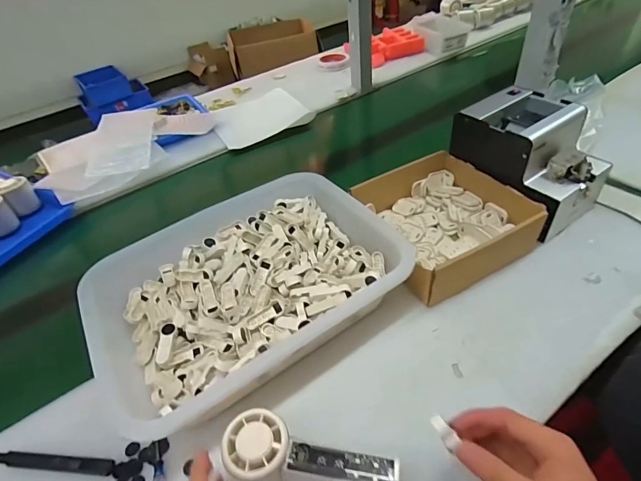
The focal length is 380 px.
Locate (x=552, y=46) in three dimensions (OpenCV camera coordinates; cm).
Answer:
(35.8, -29.8, 57.9)

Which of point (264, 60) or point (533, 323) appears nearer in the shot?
point (533, 323)

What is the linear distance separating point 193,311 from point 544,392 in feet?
1.313

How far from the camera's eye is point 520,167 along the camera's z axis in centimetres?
50.1

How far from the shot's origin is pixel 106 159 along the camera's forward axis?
30.04 inches

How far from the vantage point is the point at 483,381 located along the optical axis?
40.2cm

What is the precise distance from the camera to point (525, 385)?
1.302 ft

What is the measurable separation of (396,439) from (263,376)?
148 mm

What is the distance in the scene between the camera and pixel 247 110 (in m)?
0.919

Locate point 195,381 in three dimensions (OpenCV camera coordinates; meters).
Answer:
(-0.128, 0.144, 0.386)

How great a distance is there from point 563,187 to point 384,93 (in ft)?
2.447

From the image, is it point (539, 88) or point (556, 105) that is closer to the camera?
point (556, 105)

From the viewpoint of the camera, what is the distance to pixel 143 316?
0.464m

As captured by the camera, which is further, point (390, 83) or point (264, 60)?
point (264, 60)

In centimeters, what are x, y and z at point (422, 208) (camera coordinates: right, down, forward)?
(16.1, -5.0, 59.3)

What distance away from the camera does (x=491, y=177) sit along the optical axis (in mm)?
544

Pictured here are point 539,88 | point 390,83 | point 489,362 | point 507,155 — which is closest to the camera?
point 489,362

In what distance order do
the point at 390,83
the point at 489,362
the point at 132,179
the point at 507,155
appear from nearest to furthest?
1. the point at 489,362
2. the point at 507,155
3. the point at 132,179
4. the point at 390,83

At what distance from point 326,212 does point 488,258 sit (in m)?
0.228

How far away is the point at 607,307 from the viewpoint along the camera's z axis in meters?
0.443

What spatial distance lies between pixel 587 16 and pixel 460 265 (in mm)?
1809

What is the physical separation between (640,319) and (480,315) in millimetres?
175

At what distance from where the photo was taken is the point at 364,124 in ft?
3.553
